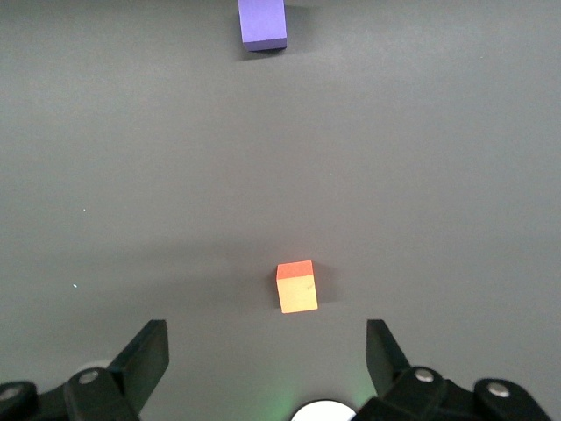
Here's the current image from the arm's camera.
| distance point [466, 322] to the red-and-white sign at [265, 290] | red-and-white sign not found |
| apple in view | no |
